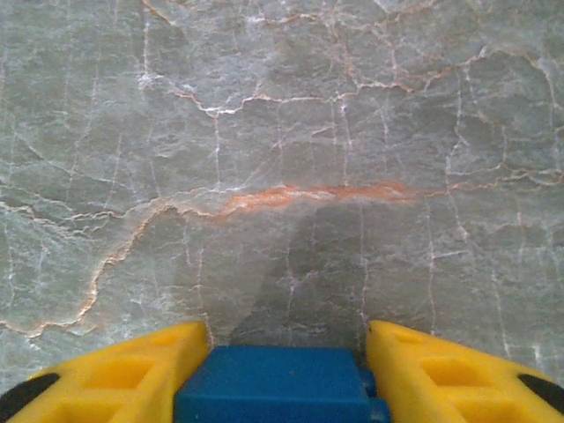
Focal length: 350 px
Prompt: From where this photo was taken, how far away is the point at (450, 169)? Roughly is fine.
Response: In camera coordinates, the point at (450, 169) has a depth of 0.10 m.

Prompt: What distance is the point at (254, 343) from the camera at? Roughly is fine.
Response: In this image, the depth of the point at (254, 343) is roughly 0.10 m.

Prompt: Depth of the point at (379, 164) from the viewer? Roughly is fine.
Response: The camera's distance to the point at (379, 164) comes out to 0.10 m.

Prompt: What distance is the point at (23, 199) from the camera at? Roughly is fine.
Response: The image puts the point at (23, 199) at a depth of 0.11 m.

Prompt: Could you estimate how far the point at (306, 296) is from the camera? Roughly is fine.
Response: The distance from the camera to the point at (306, 296) is 0.10 m.

